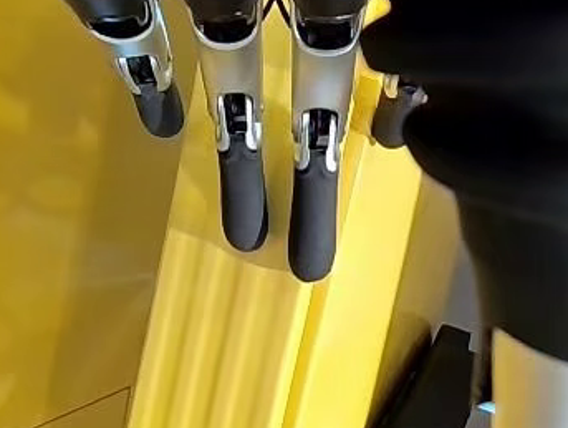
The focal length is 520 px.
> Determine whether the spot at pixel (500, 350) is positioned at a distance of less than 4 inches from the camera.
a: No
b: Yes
b: Yes
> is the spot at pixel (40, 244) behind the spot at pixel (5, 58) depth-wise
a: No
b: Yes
b: Yes
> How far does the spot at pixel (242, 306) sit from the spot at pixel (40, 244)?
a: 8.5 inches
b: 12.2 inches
b: 12.2 inches
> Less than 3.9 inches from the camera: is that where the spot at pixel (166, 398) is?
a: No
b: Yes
a: No
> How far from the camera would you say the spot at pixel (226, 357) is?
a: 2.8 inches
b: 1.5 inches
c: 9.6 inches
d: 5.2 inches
d: 5.2 inches
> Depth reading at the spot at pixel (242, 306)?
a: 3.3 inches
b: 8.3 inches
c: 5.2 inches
c: 5.2 inches
